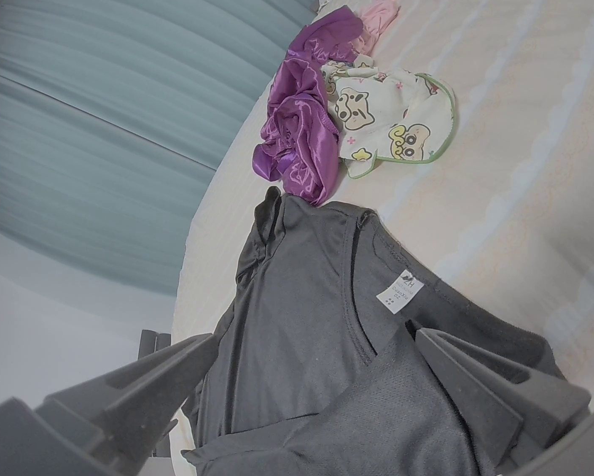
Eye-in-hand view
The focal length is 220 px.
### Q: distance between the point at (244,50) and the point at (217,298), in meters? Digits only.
1.498

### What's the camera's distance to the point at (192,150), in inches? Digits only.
57.1

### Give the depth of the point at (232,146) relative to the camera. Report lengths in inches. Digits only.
44.6

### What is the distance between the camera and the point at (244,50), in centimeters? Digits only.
111.4

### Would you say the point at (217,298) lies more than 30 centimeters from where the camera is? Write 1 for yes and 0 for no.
1

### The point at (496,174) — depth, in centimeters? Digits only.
11.3

